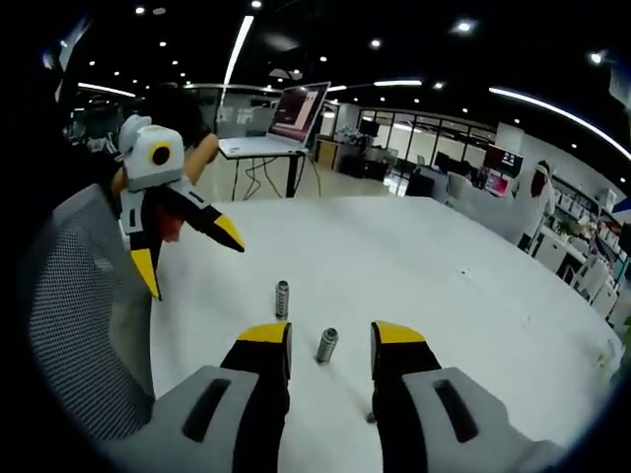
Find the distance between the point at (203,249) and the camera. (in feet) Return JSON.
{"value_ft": 1.1}

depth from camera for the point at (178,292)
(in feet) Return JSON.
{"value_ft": 0.8}

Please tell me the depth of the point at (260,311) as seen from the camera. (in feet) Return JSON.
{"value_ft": 0.8}

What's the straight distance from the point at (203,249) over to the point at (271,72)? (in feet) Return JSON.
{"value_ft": 17.5}

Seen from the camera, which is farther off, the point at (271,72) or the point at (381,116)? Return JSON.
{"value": "point at (381,116)"}

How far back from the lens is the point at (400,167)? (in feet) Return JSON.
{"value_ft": 15.6}

